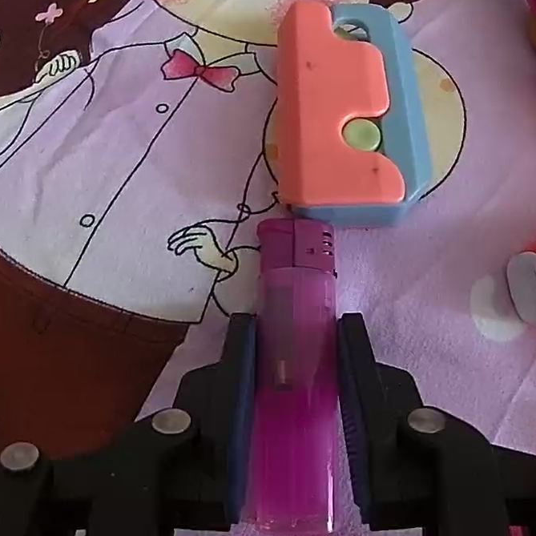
From the lens, the purple lighter is about 4.3 inches away.
The distance from the camera to the toy at (x=352, y=124) is 5.1 inches.
The toy at (x=352, y=124) is roughly 1.6 inches across.
